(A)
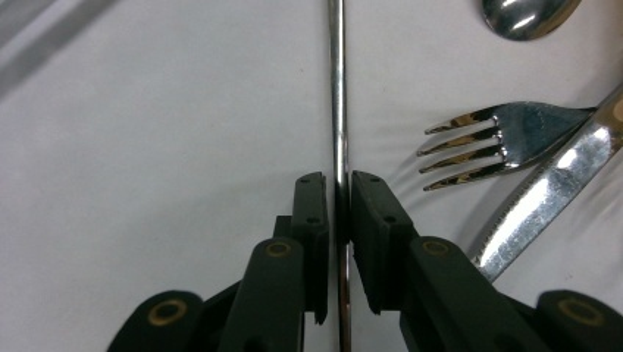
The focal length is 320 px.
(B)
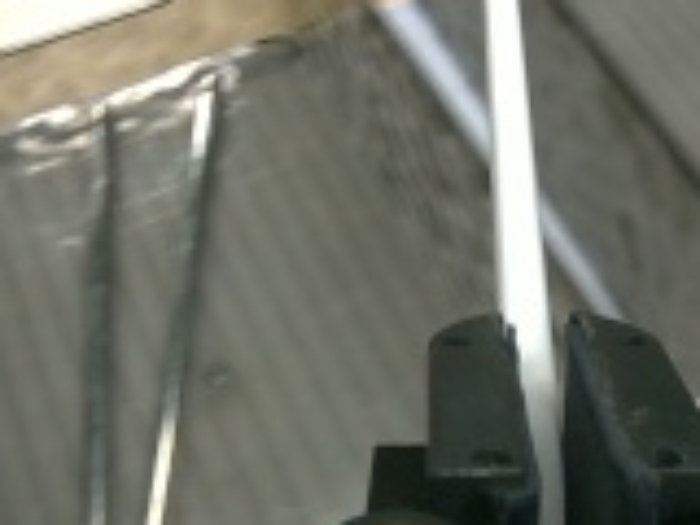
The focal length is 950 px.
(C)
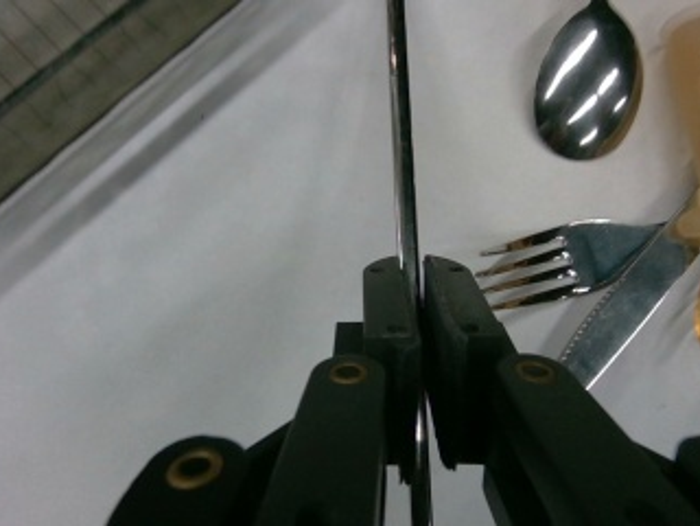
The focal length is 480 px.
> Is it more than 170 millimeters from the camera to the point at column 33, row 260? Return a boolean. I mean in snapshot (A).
false
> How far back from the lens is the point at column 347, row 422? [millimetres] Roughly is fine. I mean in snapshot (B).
Seen from the camera, the point at column 347, row 422 lies at a depth of 271 millimeters.
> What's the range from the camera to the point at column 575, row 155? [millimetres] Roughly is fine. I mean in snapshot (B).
Relative to the camera, the point at column 575, row 155 sits at a depth of 281 millimeters.
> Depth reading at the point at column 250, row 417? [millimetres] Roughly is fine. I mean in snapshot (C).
The point at column 250, row 417 has a depth from the camera of 152 millimeters.
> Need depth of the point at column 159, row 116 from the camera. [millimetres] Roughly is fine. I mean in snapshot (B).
The point at column 159, row 116 appears at a camera distance of 350 millimeters.
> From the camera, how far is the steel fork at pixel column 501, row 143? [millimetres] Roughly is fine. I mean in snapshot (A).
From where the picture was taken, the steel fork at pixel column 501, row 143 is about 111 millimeters away.
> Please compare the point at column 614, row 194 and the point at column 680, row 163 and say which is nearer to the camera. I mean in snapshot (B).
Of the point at column 614, row 194 and the point at column 680, row 163, the lower depth value goes to the point at column 680, row 163.
